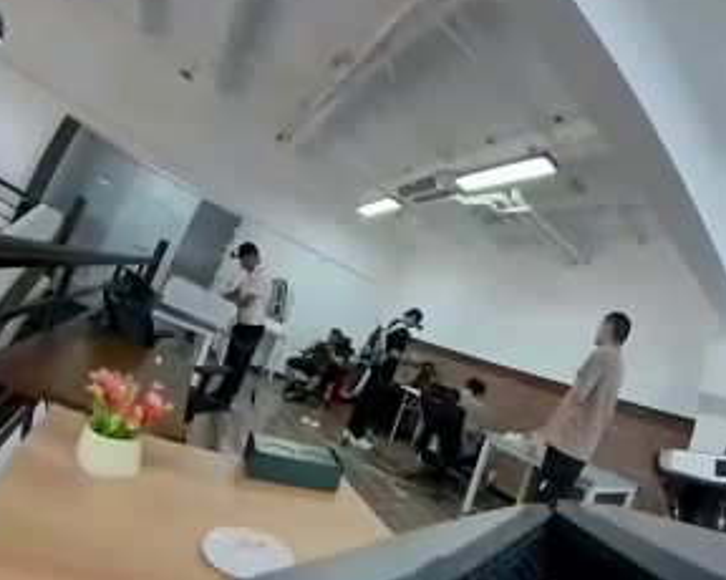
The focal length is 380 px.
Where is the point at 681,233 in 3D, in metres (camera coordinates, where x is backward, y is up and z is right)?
(-1.288, 0.292, 1.385)

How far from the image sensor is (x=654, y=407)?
237.8cm

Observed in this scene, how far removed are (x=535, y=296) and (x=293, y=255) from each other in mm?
3984

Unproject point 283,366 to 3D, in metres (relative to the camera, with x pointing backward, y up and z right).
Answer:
(-6.328, -1.176, -1.268)

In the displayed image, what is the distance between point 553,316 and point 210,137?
5.680 meters

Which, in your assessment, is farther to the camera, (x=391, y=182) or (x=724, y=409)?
(x=391, y=182)

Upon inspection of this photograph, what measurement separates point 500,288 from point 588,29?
4107 mm

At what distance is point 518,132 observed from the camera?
322.1 cm

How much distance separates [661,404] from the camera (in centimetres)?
232.5

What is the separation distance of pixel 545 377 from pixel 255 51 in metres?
4.987

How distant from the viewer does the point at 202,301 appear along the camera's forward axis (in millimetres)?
3735

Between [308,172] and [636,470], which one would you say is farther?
[308,172]

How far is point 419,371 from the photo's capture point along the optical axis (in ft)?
17.012

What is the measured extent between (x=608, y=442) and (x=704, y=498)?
10.540 ft

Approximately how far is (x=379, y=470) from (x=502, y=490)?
4.379 ft

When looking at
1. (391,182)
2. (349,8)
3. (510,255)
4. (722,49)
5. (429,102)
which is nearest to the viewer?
(722,49)

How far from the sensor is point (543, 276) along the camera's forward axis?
4084 millimetres

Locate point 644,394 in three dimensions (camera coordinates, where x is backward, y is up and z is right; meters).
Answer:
(-2.501, -0.906, 2.269)

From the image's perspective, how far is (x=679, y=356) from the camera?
2.317m

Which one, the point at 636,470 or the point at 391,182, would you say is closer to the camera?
the point at 636,470

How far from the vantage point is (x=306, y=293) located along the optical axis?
657.4 centimetres

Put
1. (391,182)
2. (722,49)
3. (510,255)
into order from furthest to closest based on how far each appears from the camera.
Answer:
(391,182) > (510,255) > (722,49)

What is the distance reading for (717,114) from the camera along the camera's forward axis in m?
1.192
